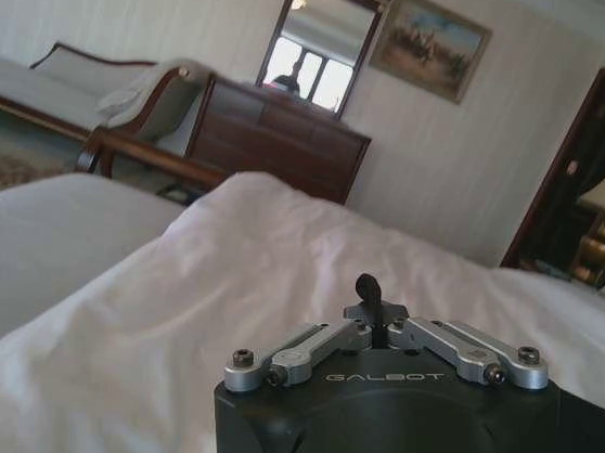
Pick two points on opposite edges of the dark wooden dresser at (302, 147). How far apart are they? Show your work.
Actual size ≈ 114.3 cm
Opposite edges: (198, 114), (359, 166)
Size in pixels = √((359 − 198)² + (166 − 114)²) = 169 px
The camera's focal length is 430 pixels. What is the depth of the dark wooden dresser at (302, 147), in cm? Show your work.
Depth = focal length × actual size ÷ size in pixels = 430 × 114.3 ÷ 169 = 290.8 cm
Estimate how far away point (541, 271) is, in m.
2.299
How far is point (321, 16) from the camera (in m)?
3.193
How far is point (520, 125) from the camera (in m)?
3.553
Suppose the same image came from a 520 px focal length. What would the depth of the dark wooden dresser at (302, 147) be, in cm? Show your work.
Depth = focal length × actual size ÷ size in pixels = 520 × 114.3 ÷ 169 = 351.7 cm
